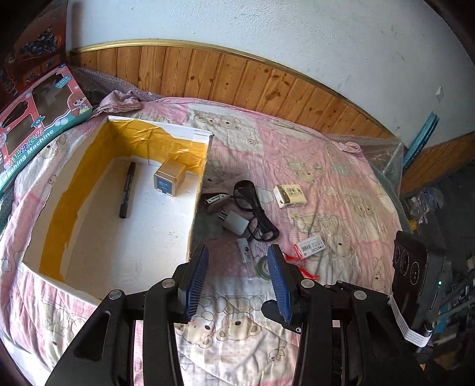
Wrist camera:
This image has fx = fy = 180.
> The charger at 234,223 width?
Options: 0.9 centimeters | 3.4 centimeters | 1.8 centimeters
3.4 centimeters
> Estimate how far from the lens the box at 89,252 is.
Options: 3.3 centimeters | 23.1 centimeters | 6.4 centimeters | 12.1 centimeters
23.1 centimeters
